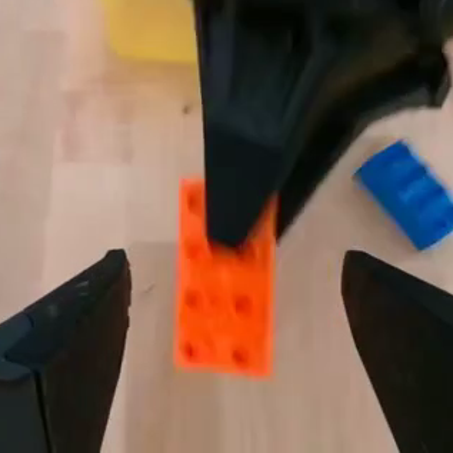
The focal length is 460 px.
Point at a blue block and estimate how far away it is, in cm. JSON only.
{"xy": [395, 175], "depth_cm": 28.3}
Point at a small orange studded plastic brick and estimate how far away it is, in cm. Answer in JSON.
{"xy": [223, 343], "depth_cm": 12.9}
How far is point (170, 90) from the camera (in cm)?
30.8
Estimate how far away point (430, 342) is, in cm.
7.2
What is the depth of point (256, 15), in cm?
12.5
